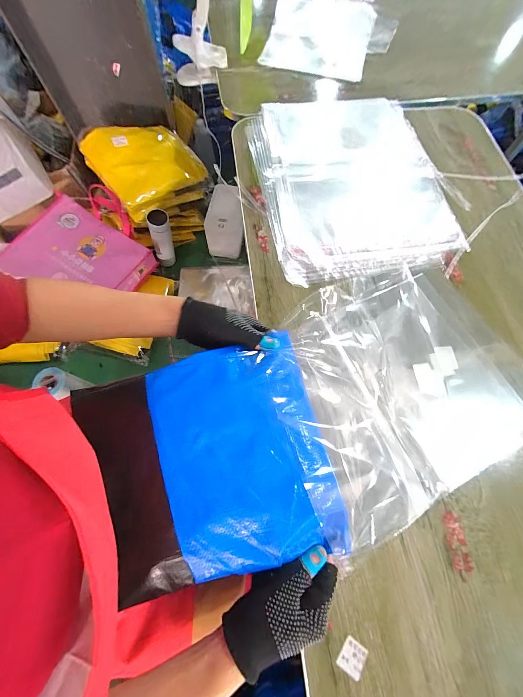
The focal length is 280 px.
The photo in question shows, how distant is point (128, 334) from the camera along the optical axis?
355 millimetres

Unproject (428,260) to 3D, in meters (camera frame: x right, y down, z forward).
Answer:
(0.309, -0.163, 0.511)

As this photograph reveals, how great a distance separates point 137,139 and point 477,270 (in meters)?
0.908

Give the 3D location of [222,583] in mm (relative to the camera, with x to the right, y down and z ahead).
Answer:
(-53, 320, 377)

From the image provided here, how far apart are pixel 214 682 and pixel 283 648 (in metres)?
0.063

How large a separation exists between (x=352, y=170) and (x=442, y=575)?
723 mm

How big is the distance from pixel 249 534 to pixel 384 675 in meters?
0.235

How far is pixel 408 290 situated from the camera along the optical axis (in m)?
0.481

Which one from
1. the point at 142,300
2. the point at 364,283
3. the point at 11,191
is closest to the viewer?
the point at 142,300

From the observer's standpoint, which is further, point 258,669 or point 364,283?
point 364,283

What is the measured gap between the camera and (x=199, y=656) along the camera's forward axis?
0.255m

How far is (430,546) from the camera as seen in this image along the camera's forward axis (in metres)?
0.351

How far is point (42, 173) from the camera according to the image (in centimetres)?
81.7

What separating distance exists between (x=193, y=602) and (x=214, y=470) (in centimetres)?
22.6

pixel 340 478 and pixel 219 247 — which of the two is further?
pixel 219 247

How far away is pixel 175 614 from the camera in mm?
356

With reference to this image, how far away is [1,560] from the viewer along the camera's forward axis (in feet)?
0.534

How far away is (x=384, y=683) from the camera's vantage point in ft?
1.006

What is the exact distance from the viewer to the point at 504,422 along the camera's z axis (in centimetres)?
40.9

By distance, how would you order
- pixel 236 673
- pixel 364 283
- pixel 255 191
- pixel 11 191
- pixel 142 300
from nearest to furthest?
pixel 236 673
pixel 142 300
pixel 364 283
pixel 255 191
pixel 11 191

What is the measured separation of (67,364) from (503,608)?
1091 millimetres

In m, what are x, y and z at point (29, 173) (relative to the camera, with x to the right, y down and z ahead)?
(-0.641, -0.484, 0.763)

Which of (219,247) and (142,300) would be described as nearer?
(142,300)
